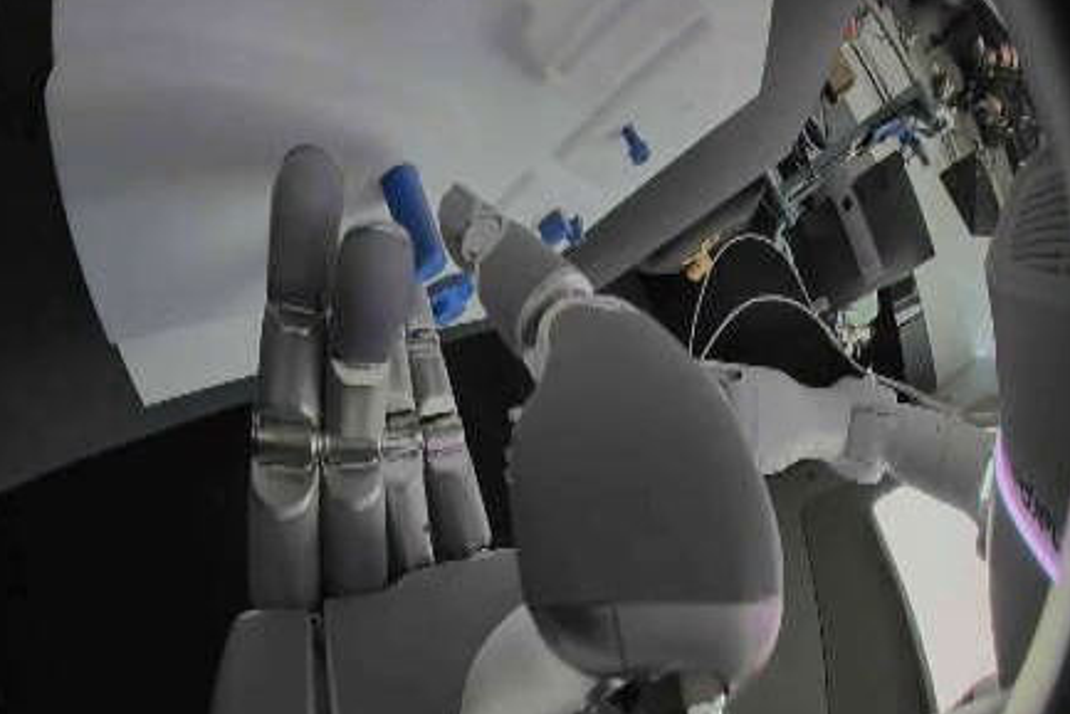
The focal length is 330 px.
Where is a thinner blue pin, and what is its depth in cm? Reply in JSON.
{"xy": [404, 191], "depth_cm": 12.1}
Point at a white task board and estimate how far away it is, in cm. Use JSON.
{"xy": [327, 28], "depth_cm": 6.9}
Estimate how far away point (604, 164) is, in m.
0.217
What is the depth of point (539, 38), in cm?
10.6
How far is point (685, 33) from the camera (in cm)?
12.3
